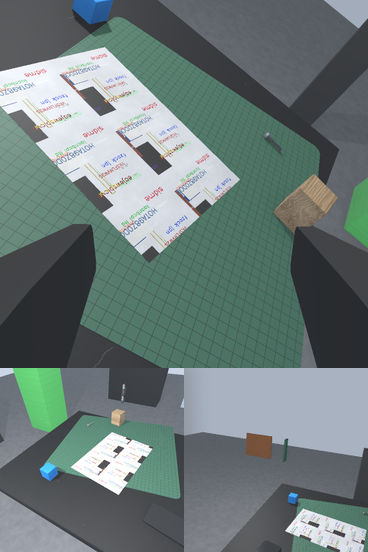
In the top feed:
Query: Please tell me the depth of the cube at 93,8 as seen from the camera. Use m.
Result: 0.581 metres
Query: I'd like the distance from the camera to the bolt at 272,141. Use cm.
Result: 62.9 centimetres
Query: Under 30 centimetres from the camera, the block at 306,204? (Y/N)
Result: N
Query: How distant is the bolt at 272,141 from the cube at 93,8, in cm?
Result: 36.0 centimetres
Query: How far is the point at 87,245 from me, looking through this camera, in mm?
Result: 117 millimetres
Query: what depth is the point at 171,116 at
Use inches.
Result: 21.9 inches
